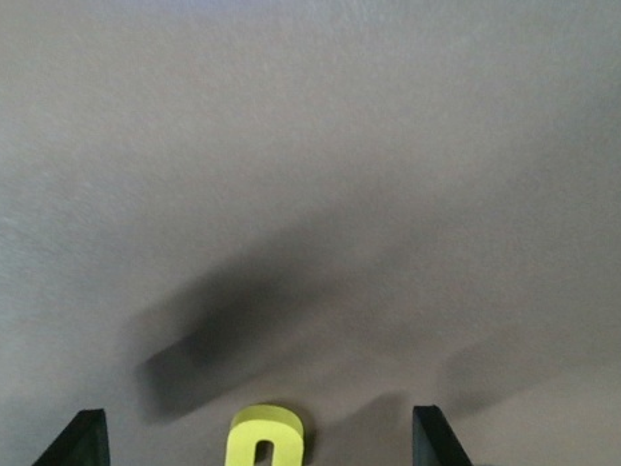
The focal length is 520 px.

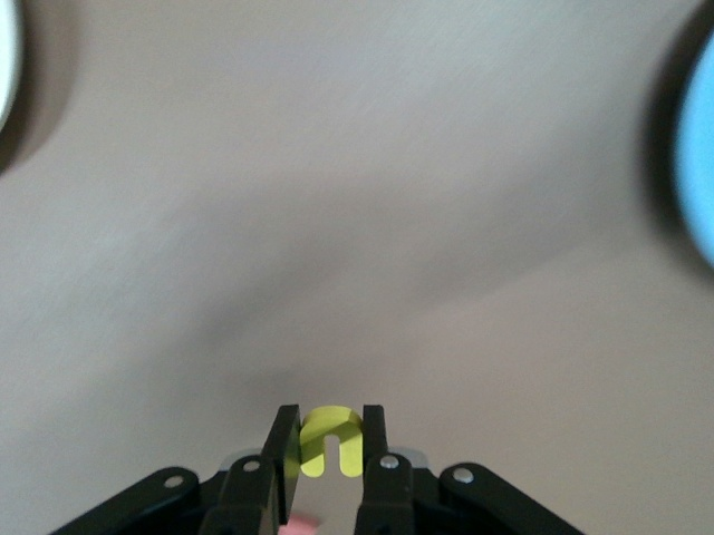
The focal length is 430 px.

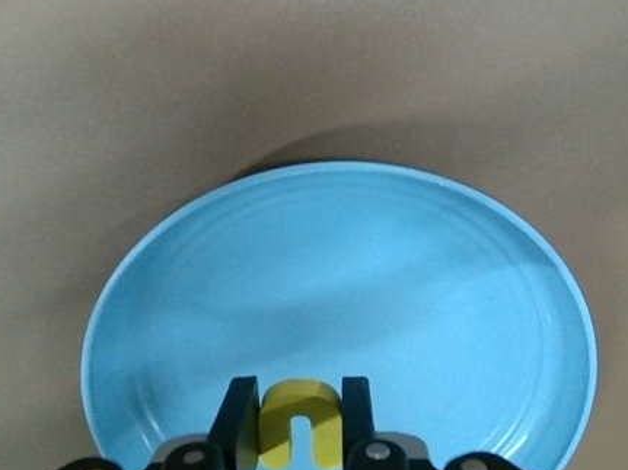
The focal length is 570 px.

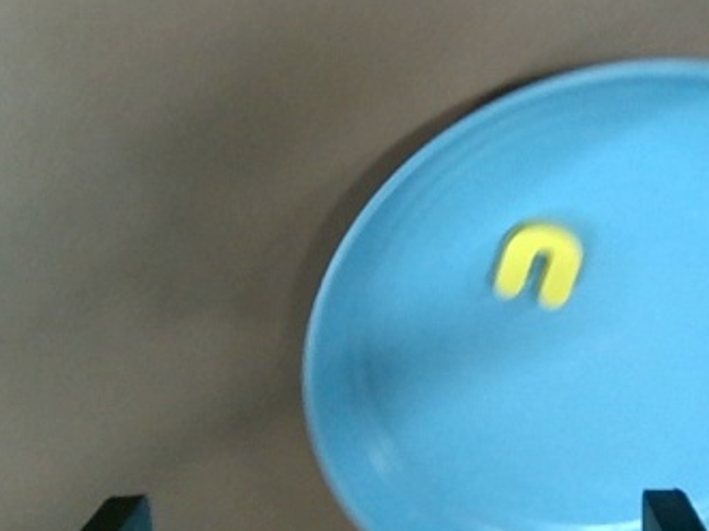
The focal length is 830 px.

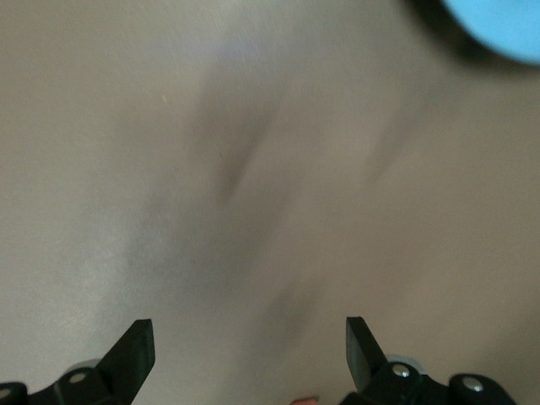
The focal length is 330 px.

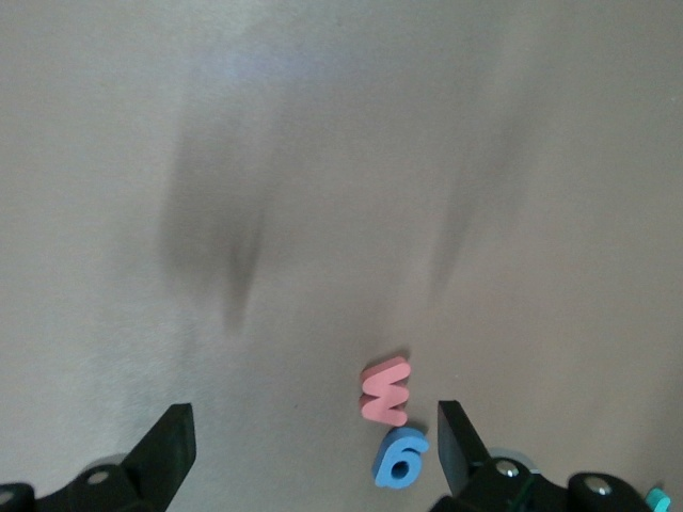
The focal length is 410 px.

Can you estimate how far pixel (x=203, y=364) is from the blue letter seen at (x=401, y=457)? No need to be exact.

0.11 m

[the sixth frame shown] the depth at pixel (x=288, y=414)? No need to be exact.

0.21 m

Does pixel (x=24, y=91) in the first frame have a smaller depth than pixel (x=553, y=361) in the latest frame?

yes

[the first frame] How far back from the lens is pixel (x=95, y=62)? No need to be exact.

0.13 m

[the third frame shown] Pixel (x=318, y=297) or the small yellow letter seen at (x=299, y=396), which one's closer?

the small yellow letter seen at (x=299, y=396)

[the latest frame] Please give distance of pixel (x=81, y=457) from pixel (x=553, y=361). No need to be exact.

0.25 m

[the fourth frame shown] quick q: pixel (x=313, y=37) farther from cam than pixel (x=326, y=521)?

no

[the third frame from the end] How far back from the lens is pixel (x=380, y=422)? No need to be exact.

0.28 m

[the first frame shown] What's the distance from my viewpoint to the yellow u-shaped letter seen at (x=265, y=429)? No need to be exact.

0.16 m

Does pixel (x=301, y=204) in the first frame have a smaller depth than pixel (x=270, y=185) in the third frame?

yes

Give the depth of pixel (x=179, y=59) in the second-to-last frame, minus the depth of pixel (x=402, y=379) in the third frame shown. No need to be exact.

-0.06 m

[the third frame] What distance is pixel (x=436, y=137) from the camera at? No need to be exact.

0.20 m

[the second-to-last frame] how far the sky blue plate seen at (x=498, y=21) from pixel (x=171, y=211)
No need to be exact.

0.23 m

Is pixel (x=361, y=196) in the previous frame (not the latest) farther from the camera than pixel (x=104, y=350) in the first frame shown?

yes

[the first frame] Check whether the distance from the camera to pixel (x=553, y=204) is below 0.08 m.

no

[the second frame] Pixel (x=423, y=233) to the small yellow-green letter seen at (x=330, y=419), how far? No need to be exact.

0.13 m

